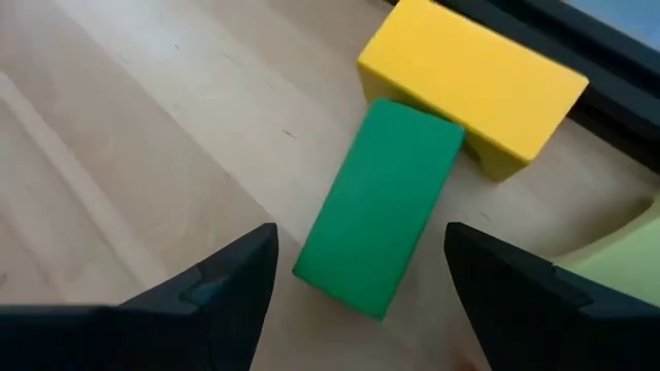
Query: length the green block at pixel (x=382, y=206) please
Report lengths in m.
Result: 0.060
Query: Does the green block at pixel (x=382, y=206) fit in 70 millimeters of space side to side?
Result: yes
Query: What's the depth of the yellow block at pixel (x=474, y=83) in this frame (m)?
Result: 0.098
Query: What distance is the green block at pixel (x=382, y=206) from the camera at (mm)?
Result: 97
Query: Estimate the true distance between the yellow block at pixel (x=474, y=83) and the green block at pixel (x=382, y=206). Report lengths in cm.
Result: 4.5
